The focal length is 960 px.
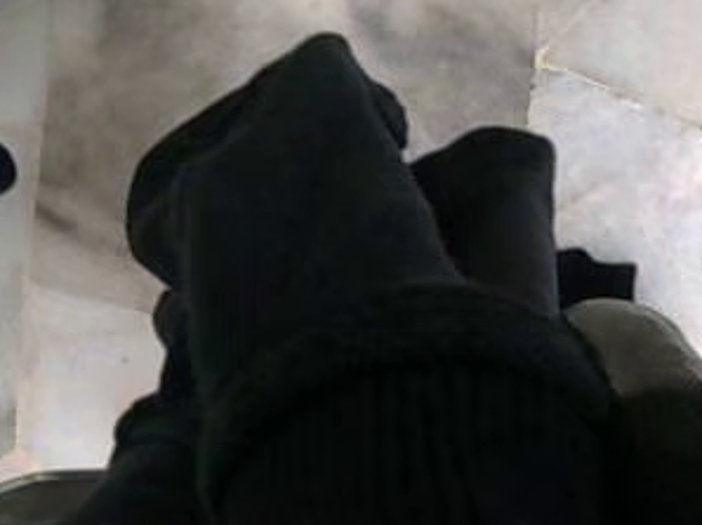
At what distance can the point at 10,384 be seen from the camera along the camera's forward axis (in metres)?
0.586

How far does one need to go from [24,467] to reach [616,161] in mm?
404

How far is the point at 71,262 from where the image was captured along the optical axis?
583 millimetres

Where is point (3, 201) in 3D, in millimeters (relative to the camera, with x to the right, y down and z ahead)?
(-203, -35, 583)

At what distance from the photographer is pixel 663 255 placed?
1.895ft

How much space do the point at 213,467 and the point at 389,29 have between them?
534mm

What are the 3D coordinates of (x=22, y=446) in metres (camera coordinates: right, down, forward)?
(-0.197, 0.112, 0.587)

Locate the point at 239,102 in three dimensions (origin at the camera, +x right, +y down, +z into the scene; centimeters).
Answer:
(-1.2, -1.7, 10.5)

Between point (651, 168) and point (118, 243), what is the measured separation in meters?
0.324

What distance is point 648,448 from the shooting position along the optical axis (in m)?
0.065

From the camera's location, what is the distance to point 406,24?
57.2cm

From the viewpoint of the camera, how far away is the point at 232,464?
6.1cm

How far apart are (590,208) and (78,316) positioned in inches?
12.41

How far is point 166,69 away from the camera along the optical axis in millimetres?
578

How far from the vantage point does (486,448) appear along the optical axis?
58 mm

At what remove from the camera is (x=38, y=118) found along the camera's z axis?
1.909 feet
